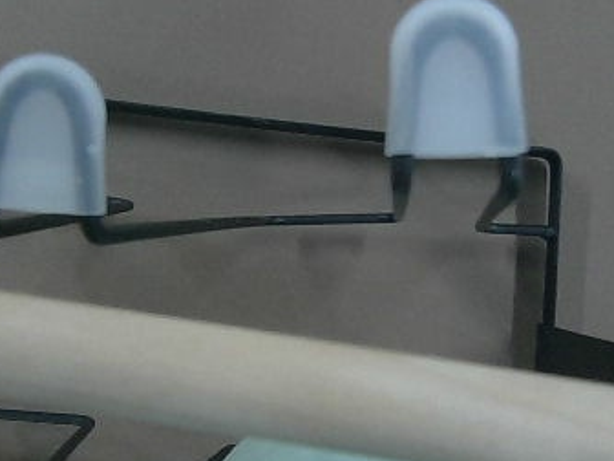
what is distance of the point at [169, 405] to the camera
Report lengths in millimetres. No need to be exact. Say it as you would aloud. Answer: one hundred seven millimetres
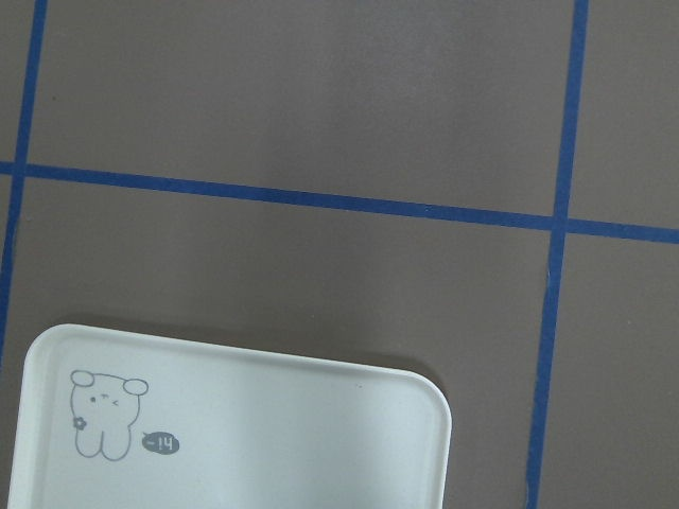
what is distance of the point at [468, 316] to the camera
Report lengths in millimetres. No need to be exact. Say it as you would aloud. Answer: three hundred fifty millimetres
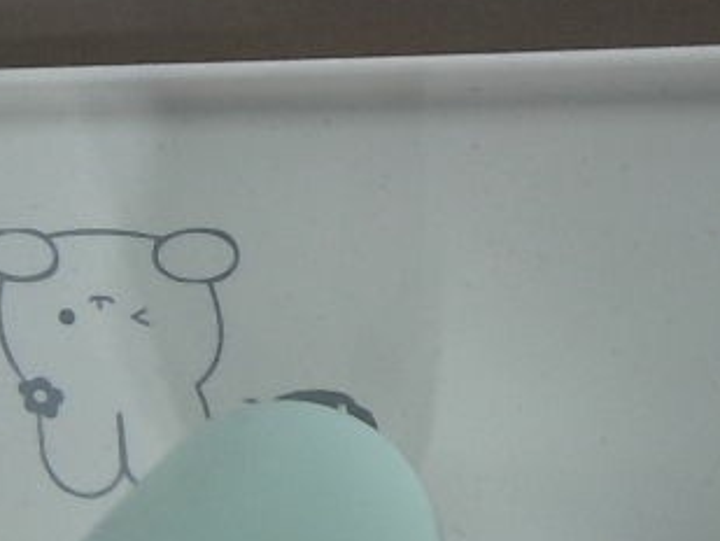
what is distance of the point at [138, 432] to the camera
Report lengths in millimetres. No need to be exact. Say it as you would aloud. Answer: two hundred forty-seven millimetres
